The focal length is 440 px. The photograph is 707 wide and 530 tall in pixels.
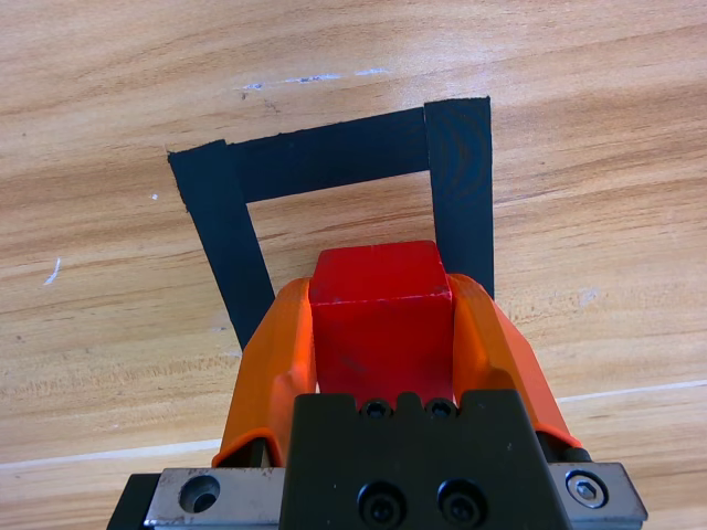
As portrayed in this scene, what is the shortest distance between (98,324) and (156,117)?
0.290 ft

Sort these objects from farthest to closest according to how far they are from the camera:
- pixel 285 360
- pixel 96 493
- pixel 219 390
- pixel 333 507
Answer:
pixel 96 493 > pixel 219 390 > pixel 285 360 > pixel 333 507

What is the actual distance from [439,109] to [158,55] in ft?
0.277

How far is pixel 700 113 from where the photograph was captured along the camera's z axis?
0.132 meters

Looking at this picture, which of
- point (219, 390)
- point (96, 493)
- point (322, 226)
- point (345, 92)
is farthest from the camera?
point (96, 493)

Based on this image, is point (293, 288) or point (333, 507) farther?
point (293, 288)

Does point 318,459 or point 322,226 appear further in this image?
point 322,226

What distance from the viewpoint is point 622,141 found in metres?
0.136

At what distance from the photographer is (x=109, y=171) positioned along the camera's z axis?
0.142 m

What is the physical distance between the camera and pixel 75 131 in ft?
0.446

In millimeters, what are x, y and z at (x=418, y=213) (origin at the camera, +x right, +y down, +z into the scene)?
(22, -19, 148)

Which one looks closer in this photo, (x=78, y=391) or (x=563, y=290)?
(x=563, y=290)

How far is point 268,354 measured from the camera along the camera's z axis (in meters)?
0.105

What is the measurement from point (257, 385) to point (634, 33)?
0.458 ft

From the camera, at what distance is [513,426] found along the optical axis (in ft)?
0.240

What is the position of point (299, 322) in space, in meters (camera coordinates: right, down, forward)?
(-0.014, 0.015, 0.116)

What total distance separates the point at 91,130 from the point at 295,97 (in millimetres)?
66

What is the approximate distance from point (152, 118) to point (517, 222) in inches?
4.88

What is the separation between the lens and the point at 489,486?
6.4 centimetres

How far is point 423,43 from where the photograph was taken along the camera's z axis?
12.4 cm

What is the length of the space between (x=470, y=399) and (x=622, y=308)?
12.1cm

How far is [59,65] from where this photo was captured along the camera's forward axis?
12.7 centimetres

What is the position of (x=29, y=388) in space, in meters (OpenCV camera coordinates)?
(-0.141, 0.052, 0.188)
